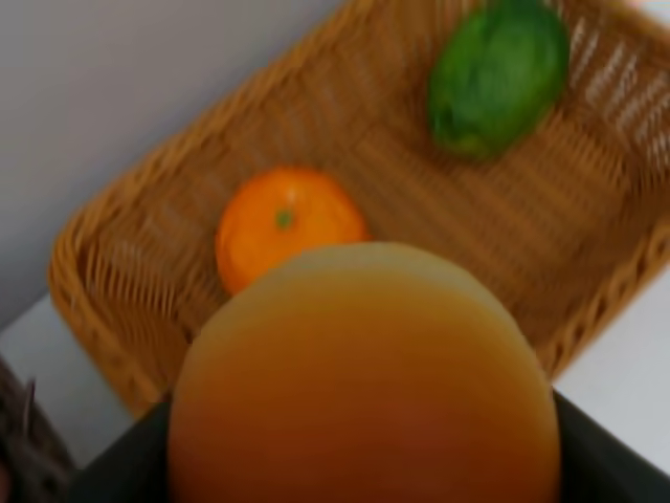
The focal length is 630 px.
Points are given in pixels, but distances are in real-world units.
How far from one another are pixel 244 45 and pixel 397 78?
0.302 feet

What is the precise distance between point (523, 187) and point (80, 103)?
23.8cm

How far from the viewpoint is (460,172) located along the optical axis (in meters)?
0.356

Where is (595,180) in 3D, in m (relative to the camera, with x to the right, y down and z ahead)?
(0.141, -0.037, 0.345)

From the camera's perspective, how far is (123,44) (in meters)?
0.321

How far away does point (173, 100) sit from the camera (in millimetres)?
372

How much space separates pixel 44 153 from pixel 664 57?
0.315 metres

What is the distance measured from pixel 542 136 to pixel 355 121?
0.105m

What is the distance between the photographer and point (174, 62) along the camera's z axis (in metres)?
0.355

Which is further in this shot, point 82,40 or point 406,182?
point 406,182

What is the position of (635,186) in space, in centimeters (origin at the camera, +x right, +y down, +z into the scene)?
(16.0, -3.4, 33.9)

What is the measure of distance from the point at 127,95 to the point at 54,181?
0.206 feet

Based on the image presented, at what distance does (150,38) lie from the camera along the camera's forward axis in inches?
13.05

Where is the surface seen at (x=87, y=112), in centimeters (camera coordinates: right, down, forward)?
(-12.9, -7.2, 33.7)

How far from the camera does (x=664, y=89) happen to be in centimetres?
31.6

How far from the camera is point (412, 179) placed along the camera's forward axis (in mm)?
358

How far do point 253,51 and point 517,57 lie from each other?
0.156m

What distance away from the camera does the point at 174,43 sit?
1.134 ft

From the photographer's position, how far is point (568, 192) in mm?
345
